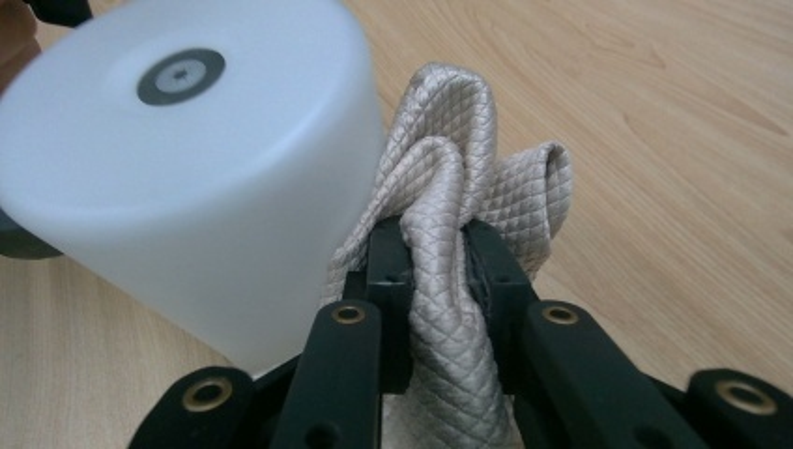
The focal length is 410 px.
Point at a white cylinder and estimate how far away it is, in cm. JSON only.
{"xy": [191, 131], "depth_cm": 8.0}
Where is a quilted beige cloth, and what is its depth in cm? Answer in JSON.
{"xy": [444, 184], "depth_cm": 9.4}
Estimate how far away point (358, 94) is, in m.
0.09
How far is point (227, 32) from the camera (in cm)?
9.5
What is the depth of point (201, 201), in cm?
7.3
